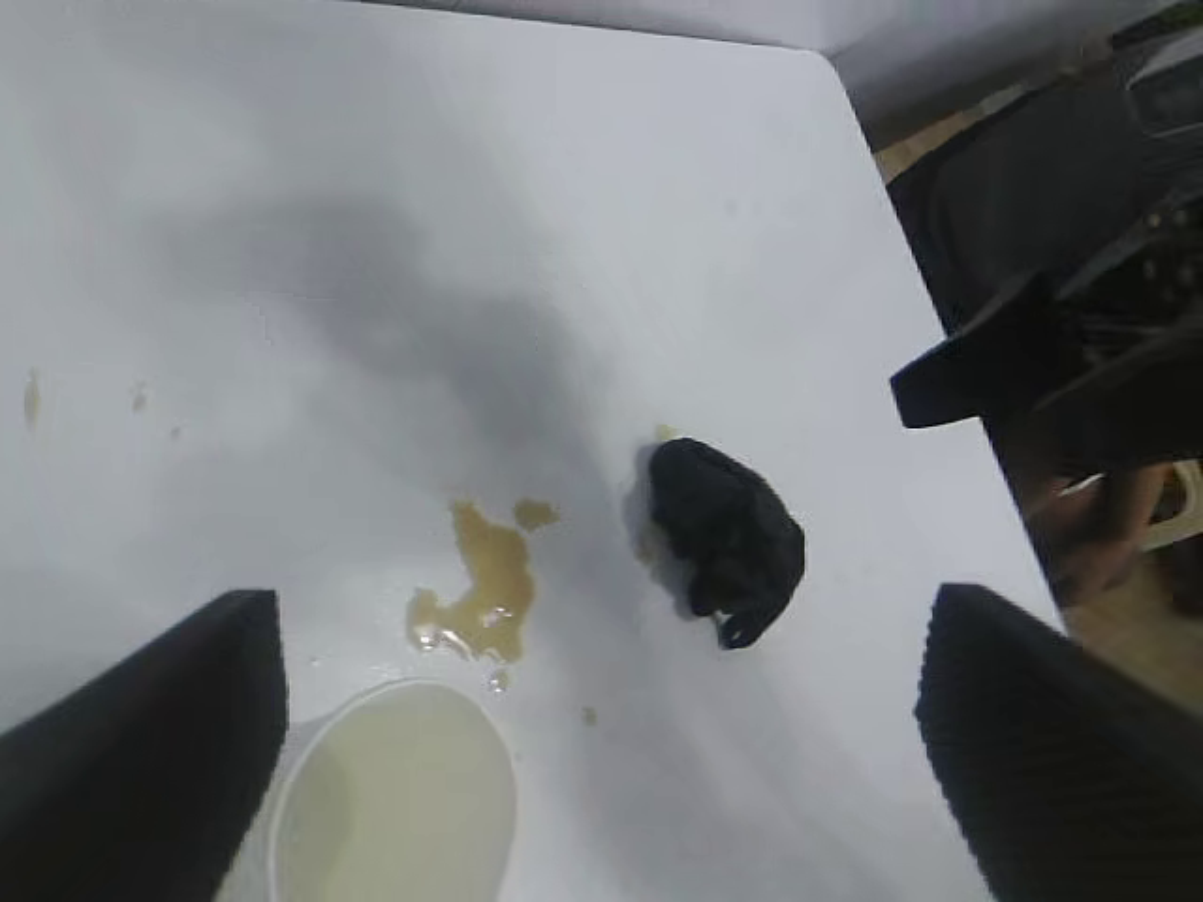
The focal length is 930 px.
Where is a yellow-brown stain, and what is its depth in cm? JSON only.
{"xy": [482, 624], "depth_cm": 36.5}
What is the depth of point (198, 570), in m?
0.29
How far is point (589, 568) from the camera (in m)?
0.41
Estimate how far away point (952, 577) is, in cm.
64.7
